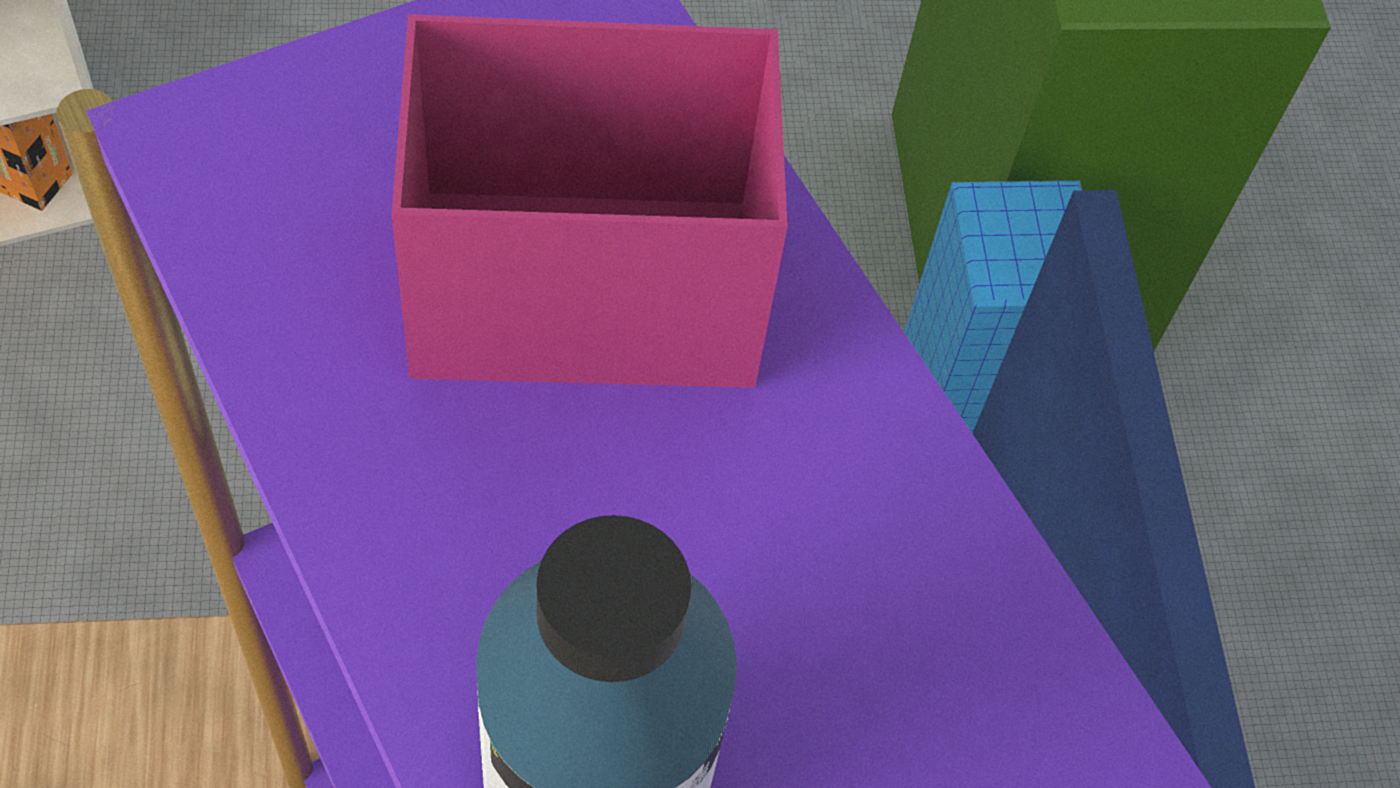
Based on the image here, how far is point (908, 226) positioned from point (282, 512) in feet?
5.815

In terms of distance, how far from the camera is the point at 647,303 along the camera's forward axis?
498mm

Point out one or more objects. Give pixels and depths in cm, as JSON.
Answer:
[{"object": "bin", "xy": [588, 155], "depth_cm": 54.4}]

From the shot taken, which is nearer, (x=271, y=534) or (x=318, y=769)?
(x=271, y=534)

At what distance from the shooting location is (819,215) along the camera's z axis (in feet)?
1.868

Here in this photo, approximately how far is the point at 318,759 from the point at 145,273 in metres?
0.523

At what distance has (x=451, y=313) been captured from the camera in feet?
1.642

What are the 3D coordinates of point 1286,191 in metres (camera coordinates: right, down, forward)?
(0.722, -0.249, 2.296)

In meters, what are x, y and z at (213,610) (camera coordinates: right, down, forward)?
(-0.498, 0.222, 1.910)

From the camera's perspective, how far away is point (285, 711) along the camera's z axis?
0.988 m

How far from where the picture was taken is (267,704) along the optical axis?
3.197 ft

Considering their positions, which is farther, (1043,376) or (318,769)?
(318,769)

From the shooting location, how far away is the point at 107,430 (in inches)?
78.94

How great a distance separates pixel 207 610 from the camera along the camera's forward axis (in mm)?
1910

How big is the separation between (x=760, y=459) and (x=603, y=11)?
17.0cm

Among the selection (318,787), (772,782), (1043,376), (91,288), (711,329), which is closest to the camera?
(772,782)

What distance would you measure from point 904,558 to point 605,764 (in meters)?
0.157

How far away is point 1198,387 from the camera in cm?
214.1
